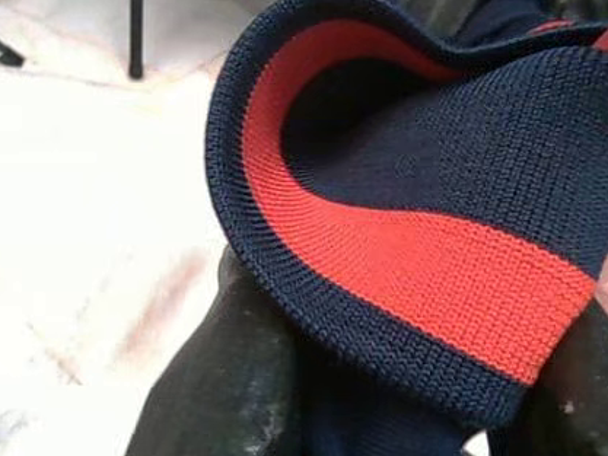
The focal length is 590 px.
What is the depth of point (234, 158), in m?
0.07
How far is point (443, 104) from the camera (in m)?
0.08
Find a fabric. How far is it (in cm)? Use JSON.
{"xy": [425, 195], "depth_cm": 6.9}
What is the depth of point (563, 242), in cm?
6.2
